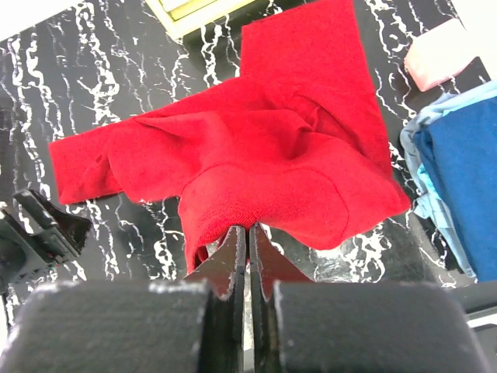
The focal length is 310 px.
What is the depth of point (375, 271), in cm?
44.2
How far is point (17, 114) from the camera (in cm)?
59.2
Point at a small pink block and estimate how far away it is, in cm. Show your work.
Pixel: (443, 52)
Endpoints: (427, 32), (450, 77)
Apparent span = sqrt((450 - 427)^2 + (77 - 32)^2) = 51 px
Actual span: about 7.1 cm
Distance from the camera = focal length * actual span / apparent span = 310 * 7.1 / 51 = 43.2 cm
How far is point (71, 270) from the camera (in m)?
0.53
